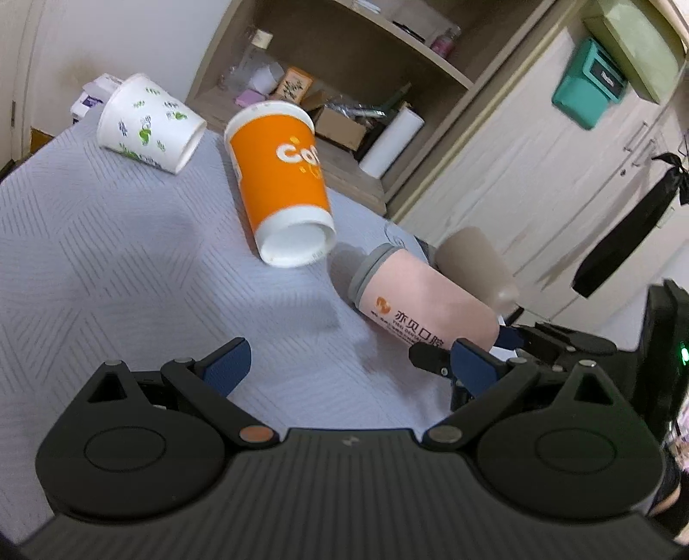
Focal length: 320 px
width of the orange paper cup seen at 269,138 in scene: 7 centimeters
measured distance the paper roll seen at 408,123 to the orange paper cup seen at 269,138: 49 centimeters
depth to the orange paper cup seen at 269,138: 24 centimeters
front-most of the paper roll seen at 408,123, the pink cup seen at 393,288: the pink cup
